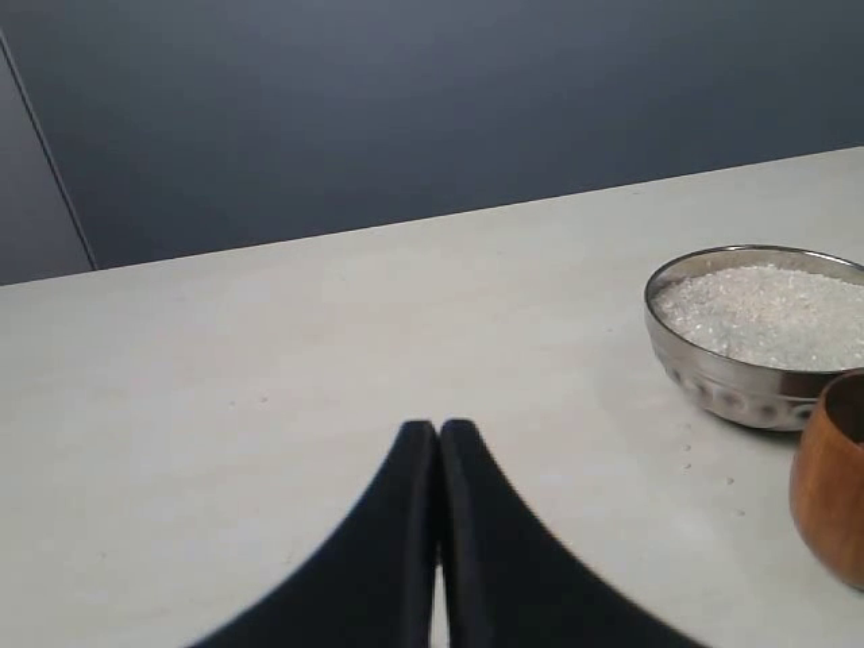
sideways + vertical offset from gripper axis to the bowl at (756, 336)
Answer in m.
0.177 m to the right, 0.079 m down
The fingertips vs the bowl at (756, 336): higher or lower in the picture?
lower
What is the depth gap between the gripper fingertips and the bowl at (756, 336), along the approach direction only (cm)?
23.5 cm
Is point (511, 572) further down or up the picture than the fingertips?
down
